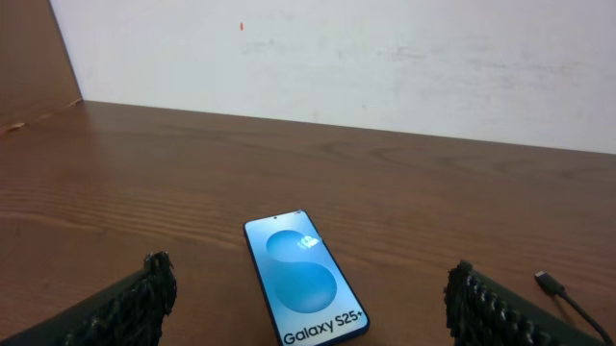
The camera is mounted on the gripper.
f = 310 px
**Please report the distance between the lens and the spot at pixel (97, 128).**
0.536 m.

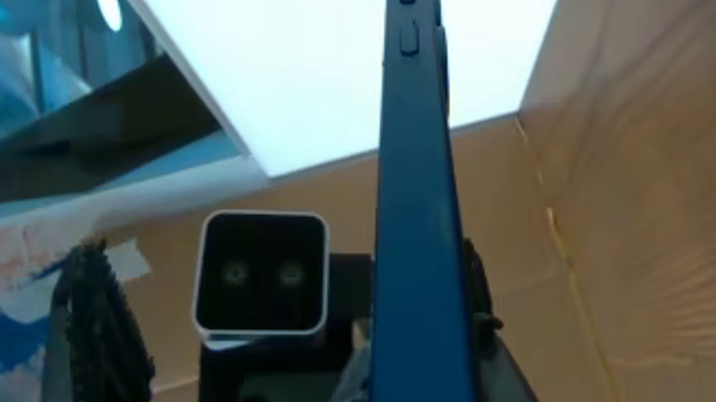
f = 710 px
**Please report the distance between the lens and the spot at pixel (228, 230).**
0.239 m.

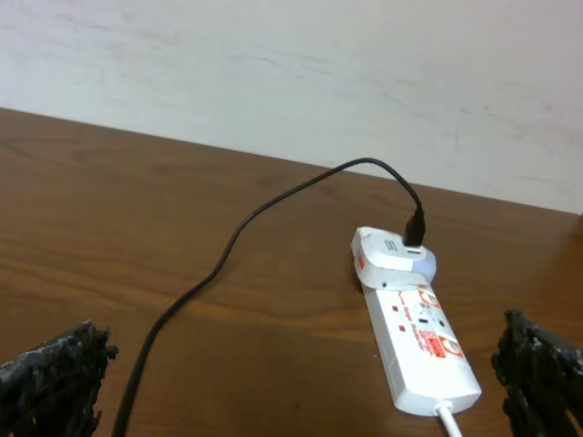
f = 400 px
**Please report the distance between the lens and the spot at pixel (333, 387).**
0.280 m.

